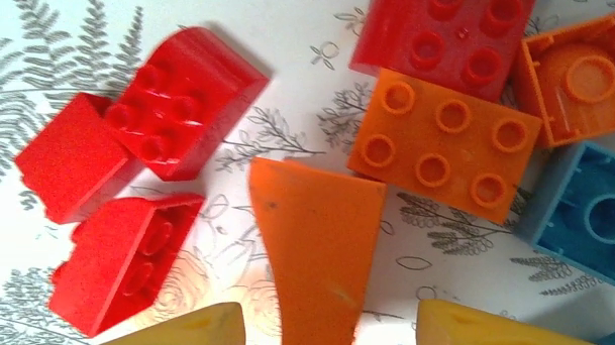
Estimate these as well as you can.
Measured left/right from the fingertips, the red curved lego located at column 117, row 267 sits six centimetres left.
